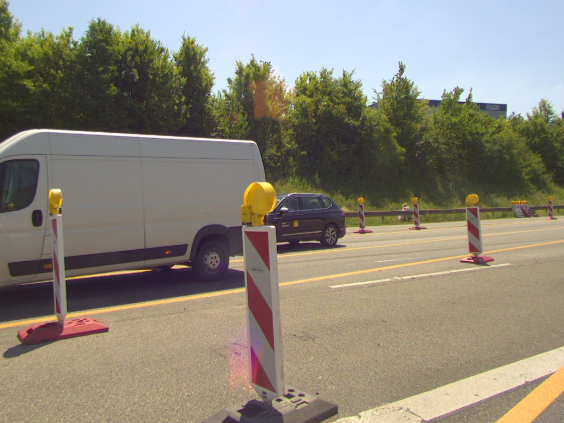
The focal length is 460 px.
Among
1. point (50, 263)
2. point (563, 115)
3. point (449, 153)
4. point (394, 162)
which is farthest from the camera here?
point (563, 115)

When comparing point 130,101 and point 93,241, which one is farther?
point 130,101

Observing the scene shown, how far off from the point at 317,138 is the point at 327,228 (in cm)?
2420

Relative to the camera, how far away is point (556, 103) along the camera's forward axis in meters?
65.8

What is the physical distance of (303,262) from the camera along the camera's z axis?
34.2ft

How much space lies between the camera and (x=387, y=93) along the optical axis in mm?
46471

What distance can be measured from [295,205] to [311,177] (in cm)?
2052

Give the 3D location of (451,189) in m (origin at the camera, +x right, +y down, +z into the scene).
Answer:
(14.52, -1.88, 41.78)

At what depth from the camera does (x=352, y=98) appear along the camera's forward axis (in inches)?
1517

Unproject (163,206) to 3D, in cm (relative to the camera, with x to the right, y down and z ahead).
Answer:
(-196, -7, 740)

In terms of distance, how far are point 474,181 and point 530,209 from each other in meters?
8.31

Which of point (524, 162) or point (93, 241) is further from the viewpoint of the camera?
point (524, 162)

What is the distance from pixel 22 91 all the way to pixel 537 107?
63979mm

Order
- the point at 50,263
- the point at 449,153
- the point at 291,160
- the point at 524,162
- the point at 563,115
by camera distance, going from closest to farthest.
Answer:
the point at 50,263
the point at 291,160
the point at 449,153
the point at 524,162
the point at 563,115

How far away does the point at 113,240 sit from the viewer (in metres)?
6.78

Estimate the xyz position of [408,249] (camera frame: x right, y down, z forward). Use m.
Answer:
(3.50, 1.00, 13.57)

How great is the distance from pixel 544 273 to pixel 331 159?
26.1 m

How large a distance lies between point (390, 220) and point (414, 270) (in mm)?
19776

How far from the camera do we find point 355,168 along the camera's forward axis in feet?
122

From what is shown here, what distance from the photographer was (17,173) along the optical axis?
5897 mm

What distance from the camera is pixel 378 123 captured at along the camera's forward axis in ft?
124

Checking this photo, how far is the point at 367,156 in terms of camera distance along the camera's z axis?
37.5 metres

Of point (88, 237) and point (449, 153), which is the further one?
point (449, 153)
